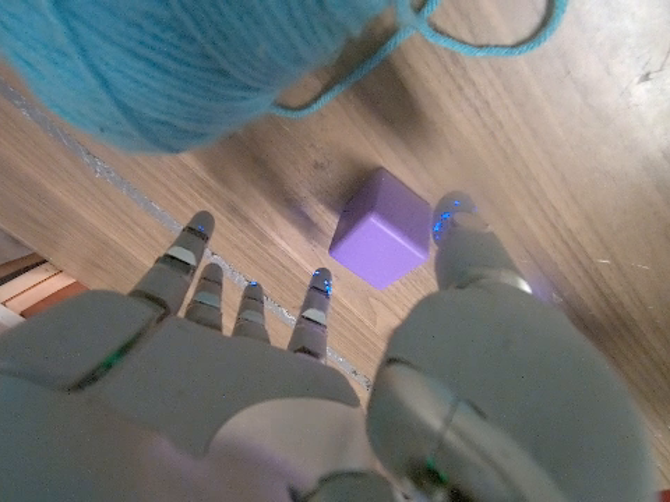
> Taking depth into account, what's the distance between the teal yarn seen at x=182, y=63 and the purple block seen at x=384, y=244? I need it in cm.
11.8 cm
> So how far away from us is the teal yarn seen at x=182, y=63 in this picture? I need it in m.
0.079 m
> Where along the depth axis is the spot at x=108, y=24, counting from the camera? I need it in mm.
69 mm
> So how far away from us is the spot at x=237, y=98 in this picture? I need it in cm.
9.7 cm
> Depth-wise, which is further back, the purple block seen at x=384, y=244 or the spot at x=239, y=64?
the purple block seen at x=384, y=244
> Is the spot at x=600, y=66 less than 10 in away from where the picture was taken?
yes
